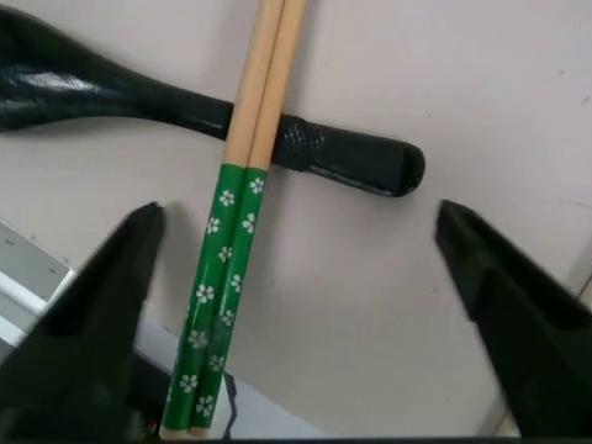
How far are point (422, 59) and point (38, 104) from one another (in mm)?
115

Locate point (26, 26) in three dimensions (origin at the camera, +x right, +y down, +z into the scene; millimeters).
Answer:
(-77, -56, 111)

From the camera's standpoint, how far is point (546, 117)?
0.132 m

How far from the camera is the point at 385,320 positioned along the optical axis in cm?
13.0

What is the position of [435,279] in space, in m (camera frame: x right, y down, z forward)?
(0.043, 0.018, 0.129)

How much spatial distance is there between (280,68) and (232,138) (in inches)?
0.97

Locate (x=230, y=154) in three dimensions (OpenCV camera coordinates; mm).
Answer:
(-19, -19, 113)

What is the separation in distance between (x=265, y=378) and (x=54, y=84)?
0.110 m

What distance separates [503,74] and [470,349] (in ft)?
0.288

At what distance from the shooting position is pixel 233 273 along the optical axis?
10.8 centimetres

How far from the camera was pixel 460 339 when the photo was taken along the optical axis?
0.434 feet

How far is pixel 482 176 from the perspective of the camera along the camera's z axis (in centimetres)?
13.2

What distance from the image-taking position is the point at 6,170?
123 mm

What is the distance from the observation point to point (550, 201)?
0.134 m

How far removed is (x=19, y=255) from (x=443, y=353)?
478mm

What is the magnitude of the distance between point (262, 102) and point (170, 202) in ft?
0.137

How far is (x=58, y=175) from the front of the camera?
0.123 metres

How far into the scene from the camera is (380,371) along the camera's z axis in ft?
0.434
